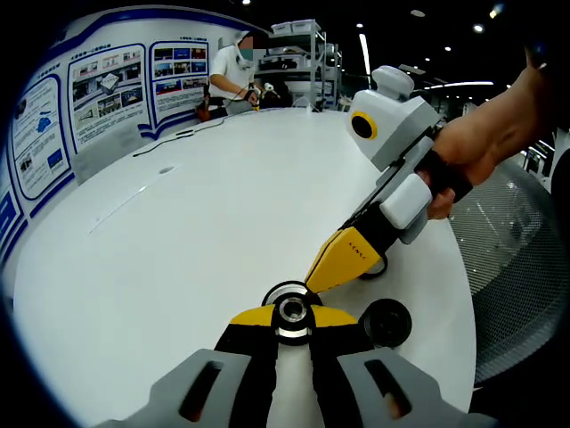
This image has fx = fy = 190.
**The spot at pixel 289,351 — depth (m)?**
In camera coordinates, the spot at pixel 289,351 has a depth of 0.113 m.

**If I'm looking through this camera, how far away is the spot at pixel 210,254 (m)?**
In this image, the depth of the spot at pixel 210,254 is roughly 0.187 m.

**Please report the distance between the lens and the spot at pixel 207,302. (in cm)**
The spot at pixel 207,302 sits 14.2 cm from the camera.

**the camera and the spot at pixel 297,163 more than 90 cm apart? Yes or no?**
no

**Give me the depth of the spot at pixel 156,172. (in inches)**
From where the picture was taken, the spot at pixel 156,172 is about 15.2 in away.

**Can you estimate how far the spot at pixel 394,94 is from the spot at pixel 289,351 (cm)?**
The straight-line distance between the spot at pixel 289,351 and the spot at pixel 394,94 is 22.2 cm.

